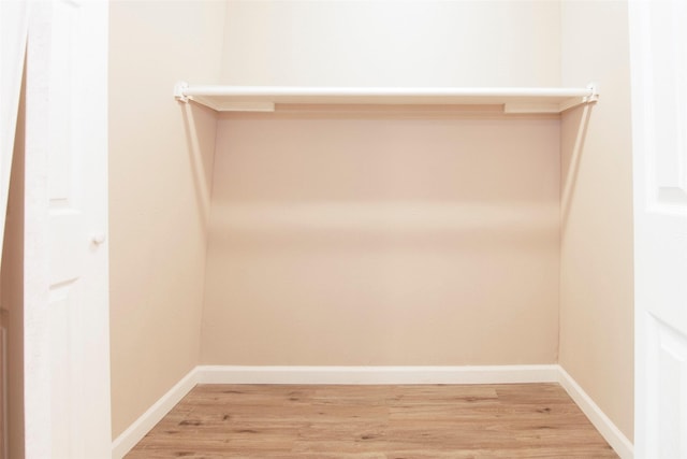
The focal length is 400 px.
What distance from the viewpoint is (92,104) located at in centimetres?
110

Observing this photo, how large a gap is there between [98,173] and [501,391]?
79.6 inches

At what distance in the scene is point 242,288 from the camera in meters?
2.18

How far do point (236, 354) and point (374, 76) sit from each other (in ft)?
5.48

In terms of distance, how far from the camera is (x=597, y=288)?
1791mm

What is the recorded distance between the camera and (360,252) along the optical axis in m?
2.18

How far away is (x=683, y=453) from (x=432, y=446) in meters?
1.01

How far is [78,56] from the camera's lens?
3.41 ft

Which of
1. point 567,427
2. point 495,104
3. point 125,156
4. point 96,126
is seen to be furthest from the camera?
point 495,104

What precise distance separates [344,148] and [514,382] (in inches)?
60.9

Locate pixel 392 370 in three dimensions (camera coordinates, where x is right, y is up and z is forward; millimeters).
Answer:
(262, -755, 2158)

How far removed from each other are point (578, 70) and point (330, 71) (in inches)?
48.8

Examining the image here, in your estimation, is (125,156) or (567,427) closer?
(125,156)

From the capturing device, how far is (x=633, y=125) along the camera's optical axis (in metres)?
0.88

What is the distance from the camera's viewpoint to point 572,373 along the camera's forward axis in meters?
2.01

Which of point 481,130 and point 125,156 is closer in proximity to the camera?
point 125,156

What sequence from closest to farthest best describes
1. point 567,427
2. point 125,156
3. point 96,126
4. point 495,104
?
point 96,126 < point 125,156 < point 567,427 < point 495,104

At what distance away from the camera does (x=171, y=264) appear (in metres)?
1.81

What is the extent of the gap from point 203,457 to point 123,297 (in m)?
0.68

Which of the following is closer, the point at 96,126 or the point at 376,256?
the point at 96,126

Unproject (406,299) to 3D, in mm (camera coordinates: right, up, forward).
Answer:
(340, -378, 2176)

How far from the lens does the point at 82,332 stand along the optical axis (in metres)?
1.06

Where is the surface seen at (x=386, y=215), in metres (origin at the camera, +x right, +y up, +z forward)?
(0.23, 0.08, 2.17)
